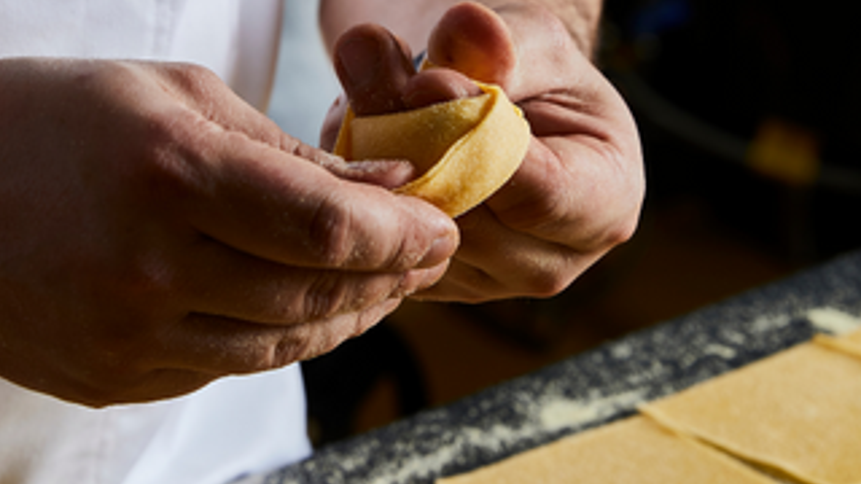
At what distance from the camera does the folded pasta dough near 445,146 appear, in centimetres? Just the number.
47.5
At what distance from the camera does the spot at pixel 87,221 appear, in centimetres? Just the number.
39.5
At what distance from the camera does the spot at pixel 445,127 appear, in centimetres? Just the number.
48.0
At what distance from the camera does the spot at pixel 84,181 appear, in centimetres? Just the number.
39.6
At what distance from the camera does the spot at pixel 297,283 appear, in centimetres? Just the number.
41.4
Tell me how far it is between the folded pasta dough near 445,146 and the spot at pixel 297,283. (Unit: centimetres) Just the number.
7.8
